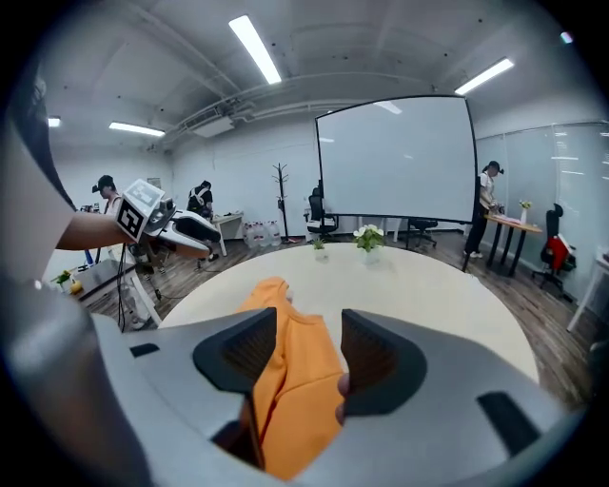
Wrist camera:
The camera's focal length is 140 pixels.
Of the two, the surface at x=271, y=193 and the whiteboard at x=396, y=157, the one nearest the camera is the whiteboard at x=396, y=157.
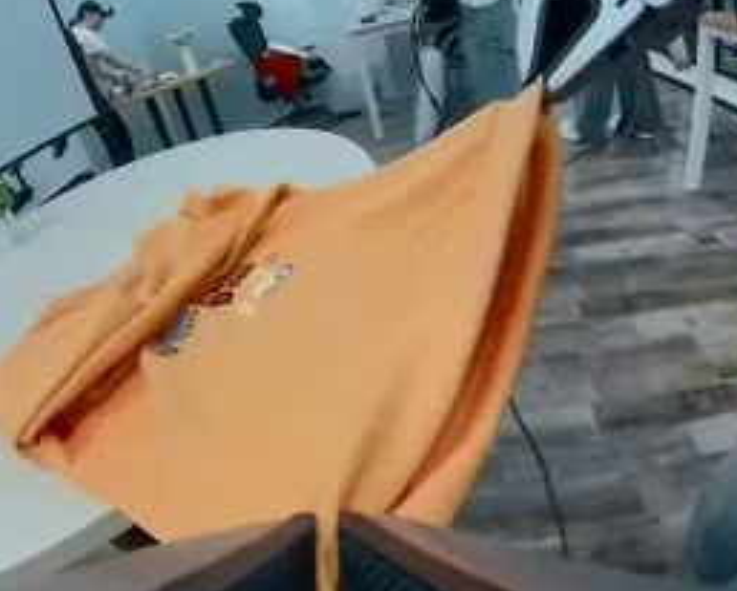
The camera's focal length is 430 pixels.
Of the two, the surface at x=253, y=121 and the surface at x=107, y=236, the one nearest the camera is the surface at x=107, y=236.
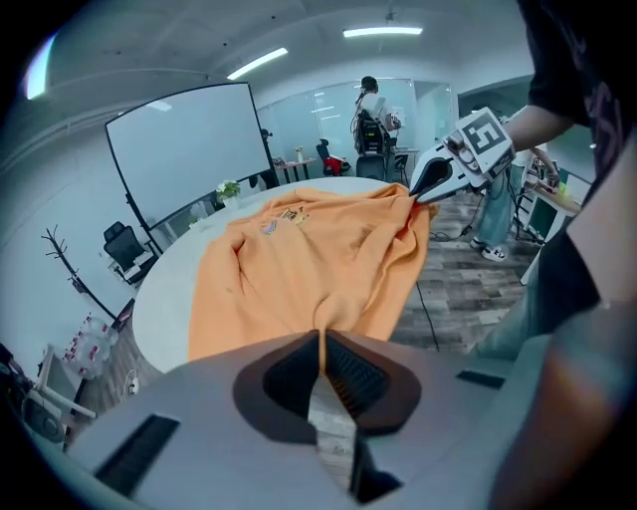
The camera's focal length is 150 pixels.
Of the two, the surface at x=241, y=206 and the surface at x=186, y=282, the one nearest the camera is the surface at x=186, y=282.
